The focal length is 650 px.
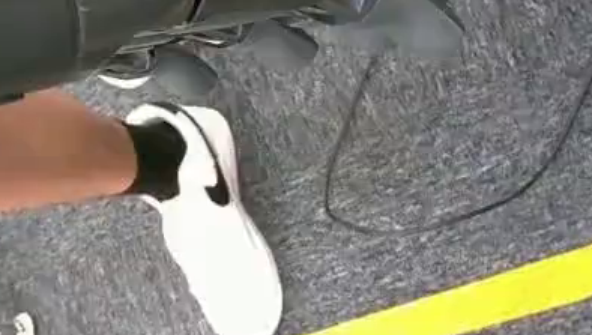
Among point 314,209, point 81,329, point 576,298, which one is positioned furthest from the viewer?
point 81,329

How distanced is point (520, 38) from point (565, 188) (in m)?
0.14

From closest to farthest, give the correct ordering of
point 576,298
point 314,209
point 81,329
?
point 576,298 → point 314,209 → point 81,329

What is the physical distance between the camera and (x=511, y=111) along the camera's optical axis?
1.927 ft

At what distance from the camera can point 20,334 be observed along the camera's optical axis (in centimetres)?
88.7

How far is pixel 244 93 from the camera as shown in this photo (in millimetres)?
728

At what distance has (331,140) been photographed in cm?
67.1

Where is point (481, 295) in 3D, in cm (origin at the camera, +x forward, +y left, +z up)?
(58.6, -16.9, -11.7)

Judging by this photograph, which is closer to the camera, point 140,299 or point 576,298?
point 576,298

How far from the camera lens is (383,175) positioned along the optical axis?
0.64 metres

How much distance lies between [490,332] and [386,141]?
0.20m

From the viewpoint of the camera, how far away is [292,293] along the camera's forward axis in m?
0.68

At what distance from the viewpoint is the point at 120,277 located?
804mm

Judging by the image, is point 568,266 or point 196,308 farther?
point 196,308

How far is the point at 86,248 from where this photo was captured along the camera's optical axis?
837 mm

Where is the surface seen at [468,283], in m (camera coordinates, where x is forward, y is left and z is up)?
(0.593, -0.158, -0.107)

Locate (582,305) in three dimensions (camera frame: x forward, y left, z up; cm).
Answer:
(54.5, -24.2, -11.8)

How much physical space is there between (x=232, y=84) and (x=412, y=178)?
0.24 metres

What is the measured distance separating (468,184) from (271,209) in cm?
21.3

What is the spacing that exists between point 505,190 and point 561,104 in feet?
0.29

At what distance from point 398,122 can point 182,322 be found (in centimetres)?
34.7

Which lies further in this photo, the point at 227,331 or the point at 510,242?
the point at 227,331

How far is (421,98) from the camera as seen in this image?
2.063 ft
